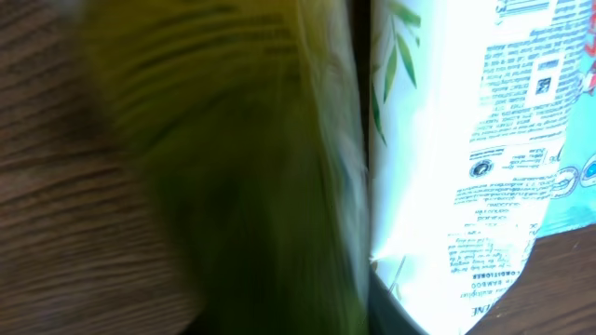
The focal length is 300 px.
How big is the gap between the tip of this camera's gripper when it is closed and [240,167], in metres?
0.049

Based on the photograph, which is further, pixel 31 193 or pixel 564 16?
pixel 31 193

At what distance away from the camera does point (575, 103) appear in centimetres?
10.0

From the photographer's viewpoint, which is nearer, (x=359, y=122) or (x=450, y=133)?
(x=450, y=133)

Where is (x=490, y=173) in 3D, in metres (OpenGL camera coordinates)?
(0.061, -0.002, -0.095)

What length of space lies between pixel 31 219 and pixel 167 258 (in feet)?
0.188

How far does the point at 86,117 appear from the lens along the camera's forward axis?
0.114 metres

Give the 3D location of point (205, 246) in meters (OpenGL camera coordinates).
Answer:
(-0.043, -0.035, -0.138)

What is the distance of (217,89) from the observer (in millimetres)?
113

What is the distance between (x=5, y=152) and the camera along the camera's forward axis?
4.54 inches

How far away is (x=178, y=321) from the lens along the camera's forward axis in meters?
0.155

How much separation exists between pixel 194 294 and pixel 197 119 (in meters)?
0.089

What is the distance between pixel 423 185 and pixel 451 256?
0.034 meters

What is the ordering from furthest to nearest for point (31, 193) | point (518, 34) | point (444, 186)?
point (31, 193), point (444, 186), point (518, 34)

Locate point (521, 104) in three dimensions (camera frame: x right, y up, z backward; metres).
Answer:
(0.062, 0.018, -0.083)

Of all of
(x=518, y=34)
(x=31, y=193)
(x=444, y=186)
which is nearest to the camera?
(x=518, y=34)

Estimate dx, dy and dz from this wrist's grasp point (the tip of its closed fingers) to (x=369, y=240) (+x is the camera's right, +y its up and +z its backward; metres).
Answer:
(0.027, 0.006, -0.019)

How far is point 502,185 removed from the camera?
0.322 feet

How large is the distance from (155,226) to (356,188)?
0.294 ft

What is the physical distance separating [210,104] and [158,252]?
0.243ft

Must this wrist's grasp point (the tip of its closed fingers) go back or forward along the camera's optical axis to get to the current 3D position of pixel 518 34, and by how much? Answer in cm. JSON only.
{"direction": "back", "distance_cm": 2.1}

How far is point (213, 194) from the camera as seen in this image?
12.8 centimetres

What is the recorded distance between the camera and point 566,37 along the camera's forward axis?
77 millimetres

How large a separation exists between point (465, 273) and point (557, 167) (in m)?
0.048

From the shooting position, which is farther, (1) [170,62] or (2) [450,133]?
(1) [170,62]

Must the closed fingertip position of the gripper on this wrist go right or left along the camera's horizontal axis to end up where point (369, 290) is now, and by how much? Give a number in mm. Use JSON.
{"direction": "right", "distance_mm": 18}

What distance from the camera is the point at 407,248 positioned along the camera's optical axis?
0.363ft
